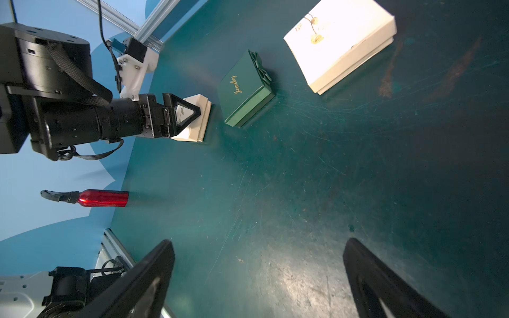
Which side would I find the green box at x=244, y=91 on relative to my fingers, left or right?
left
Give the vertical distance between the gripper's pointing direction and the green box in the hand-mounted camera view. Measure in cm.
Offset is 4.6cm up.
How much approach distance remains between the fingertips and the green box in cm?
It's 21.8cm.
